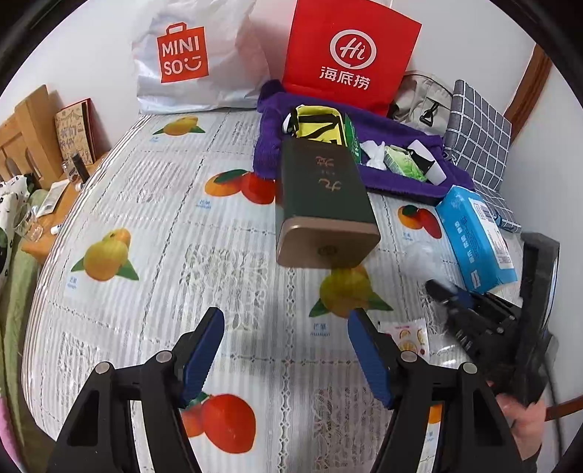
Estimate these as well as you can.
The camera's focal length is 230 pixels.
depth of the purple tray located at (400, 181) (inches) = 10.6
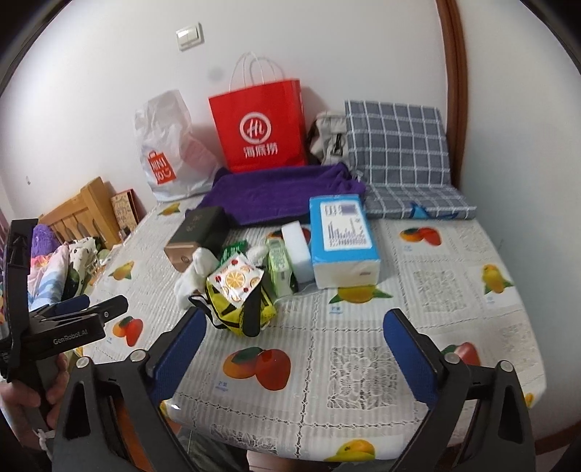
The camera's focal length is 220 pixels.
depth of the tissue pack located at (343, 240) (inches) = 11.8
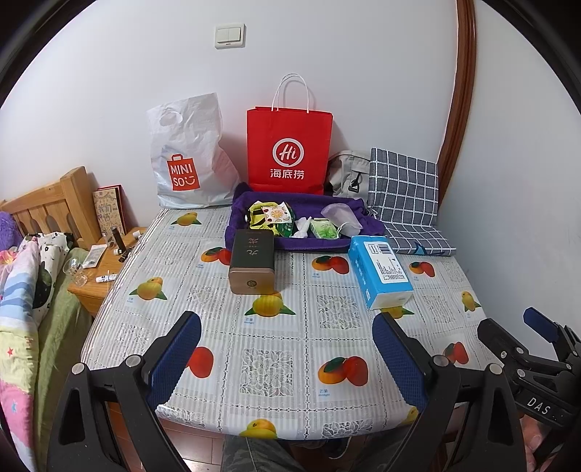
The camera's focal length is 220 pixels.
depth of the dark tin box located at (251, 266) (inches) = 15.0
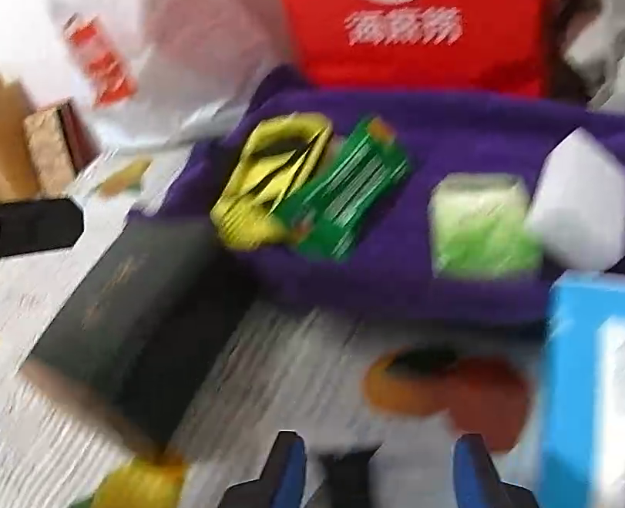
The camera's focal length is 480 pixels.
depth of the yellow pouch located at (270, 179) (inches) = 12.8
